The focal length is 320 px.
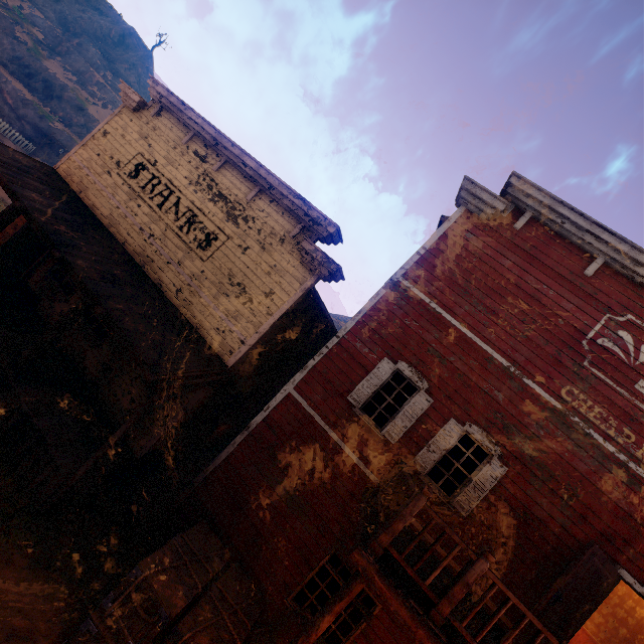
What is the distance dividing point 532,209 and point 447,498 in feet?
23.7

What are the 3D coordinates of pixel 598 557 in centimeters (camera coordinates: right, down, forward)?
(480, 410, 560)

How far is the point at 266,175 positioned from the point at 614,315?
9439 millimetres

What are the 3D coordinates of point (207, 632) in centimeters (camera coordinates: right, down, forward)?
(-183, 497, 515)

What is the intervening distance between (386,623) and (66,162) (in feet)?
53.6

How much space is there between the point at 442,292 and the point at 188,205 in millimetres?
7905

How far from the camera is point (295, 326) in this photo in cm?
995

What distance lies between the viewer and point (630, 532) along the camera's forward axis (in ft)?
20.7

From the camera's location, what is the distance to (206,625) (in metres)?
5.19

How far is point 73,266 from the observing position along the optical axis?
285 inches

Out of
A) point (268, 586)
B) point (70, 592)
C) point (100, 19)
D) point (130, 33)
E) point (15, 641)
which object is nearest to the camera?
point (15, 641)

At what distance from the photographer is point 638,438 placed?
668 cm

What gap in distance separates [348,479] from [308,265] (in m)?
5.39

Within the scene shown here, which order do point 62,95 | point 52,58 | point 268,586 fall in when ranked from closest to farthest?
point 268,586 < point 62,95 < point 52,58

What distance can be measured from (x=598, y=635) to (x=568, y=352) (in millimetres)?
7881

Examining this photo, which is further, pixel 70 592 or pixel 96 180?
pixel 96 180

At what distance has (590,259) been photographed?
303 inches

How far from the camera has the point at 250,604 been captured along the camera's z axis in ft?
20.5

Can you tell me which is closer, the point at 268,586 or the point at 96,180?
the point at 268,586

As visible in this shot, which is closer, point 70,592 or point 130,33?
point 70,592

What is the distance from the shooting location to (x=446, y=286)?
8.12 m

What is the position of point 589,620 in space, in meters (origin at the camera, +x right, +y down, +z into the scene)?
(7.45, 8.32, 8.98)

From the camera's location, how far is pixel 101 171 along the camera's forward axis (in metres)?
10.9
